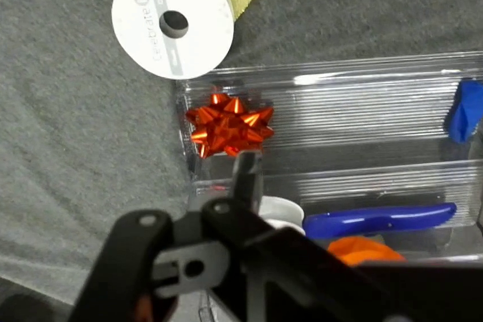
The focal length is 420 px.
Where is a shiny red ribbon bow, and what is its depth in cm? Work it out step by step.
Location: (232, 131)
Endpoints: (195, 126), (268, 121)
Apparent size = √((268 − 195)² + (126 − 121)²) = 73 px
Real size ≈ 5.8 cm
Distance = focal length × real size ÷ apparent size = 420 × 5.8 ÷ 73 = 33.4 cm
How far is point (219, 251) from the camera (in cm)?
11.1
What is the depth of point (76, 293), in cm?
46.3
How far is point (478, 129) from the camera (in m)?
0.363
